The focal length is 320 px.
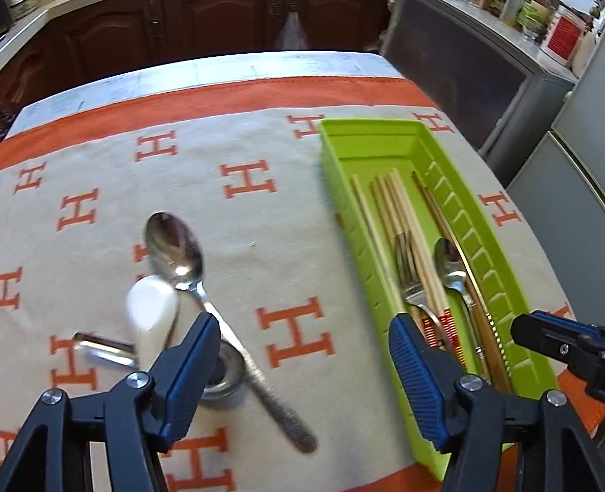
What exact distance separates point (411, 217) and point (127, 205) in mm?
265

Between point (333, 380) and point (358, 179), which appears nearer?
point (333, 380)

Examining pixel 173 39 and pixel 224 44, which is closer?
pixel 173 39

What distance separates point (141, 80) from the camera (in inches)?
15.29

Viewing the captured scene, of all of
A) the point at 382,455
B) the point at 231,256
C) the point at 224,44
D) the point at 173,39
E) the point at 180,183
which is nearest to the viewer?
the point at 382,455

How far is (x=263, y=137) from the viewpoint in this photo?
32.4 cm

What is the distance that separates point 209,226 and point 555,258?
0.686m

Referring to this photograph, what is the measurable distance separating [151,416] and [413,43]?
41.78 inches

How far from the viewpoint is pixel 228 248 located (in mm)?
250

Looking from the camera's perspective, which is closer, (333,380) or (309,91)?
(333,380)

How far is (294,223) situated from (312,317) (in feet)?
0.276

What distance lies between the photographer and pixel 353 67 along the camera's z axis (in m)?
0.452

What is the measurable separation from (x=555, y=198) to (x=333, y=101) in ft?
1.726

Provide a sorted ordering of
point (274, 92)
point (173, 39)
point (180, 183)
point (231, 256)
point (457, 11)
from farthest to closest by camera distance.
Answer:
point (173, 39) → point (457, 11) → point (274, 92) → point (180, 183) → point (231, 256)

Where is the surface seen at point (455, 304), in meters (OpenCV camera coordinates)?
(0.128, 0.050, 0.238)

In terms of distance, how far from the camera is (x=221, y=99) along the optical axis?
1.179 feet

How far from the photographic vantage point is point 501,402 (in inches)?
2.51

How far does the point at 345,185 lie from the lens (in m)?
0.234

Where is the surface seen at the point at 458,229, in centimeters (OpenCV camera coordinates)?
(14.5, -1.5, 26.8)

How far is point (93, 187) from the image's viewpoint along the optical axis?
26.9cm

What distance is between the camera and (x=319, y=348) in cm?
21.5

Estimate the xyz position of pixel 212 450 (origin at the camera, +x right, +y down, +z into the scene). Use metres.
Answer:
(-0.059, 0.134, 0.168)

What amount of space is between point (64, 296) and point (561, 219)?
811 mm
